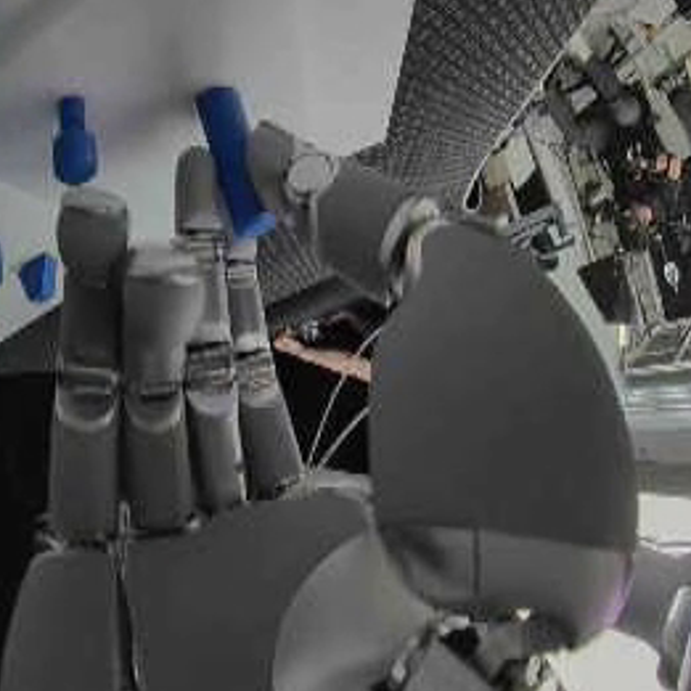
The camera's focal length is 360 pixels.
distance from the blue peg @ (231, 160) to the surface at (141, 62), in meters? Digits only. 0.039
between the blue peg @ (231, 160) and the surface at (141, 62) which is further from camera blue peg @ (231, 160)
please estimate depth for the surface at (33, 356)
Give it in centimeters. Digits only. 30.2
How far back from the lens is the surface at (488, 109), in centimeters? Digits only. 23.2
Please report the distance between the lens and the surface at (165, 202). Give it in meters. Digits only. 0.157
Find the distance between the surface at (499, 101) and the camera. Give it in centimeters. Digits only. 22.6
